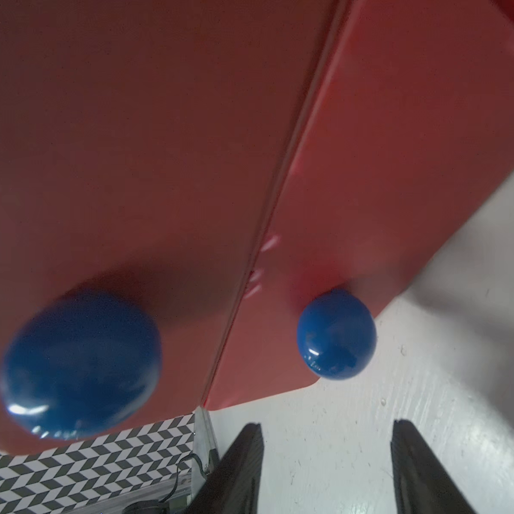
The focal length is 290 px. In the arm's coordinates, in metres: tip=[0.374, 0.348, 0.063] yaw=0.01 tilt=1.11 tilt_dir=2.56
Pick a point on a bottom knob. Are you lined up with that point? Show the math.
Bottom knob: pixel (336, 334)
Spot straight below the gripper: (418, 399)
Gap right in the picture ~ 0.004 m
Gap up in the picture ~ 0.029 m
Picture right, in the arm's axes = (cos(yaw), sin(yaw)) = (cos(0.01), sin(0.01)) = (1.000, 0.010)
Picture up, in the arm's axes = (-sin(yaw), cos(yaw)) = (-0.010, 1.000)
Move = gap right * picture right + gap up * picture up = 0.004 * (1.000, 0.010) + 0.029 * (-0.010, 1.000) = (0.004, 0.029) m
New position = tip + move = (0.374, 0.348) + (0.004, 0.029) = (0.378, 0.377) m
Distance to move = sqrt(0.004**2 + 0.029**2) = 0.029 m
Lined up (within 0.02 m)? 0.029 >= 0.02, so no
